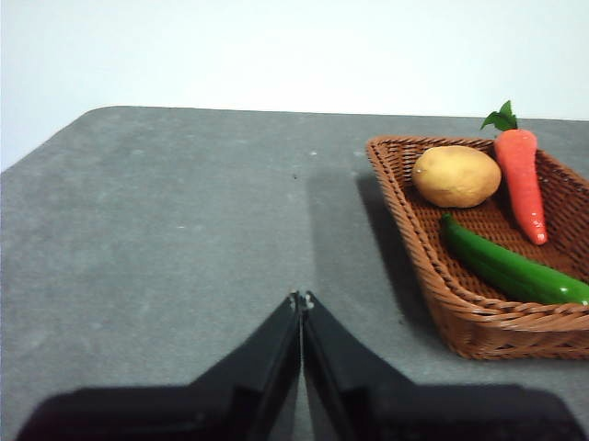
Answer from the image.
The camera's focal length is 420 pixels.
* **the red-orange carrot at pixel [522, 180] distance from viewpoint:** 40.3 centimetres.
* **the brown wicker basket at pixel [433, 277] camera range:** 25.7 centimetres.
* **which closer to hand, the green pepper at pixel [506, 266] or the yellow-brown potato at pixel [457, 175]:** The green pepper.
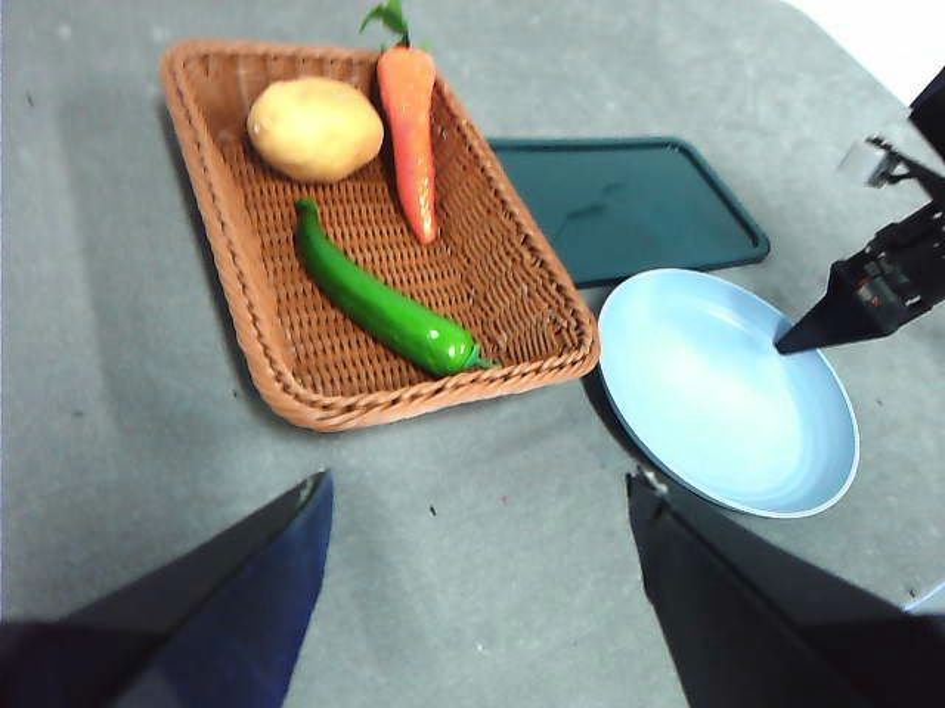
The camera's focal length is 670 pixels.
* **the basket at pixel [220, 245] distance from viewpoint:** 33.7 centimetres.
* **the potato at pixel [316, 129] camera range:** 40.8 centimetres.
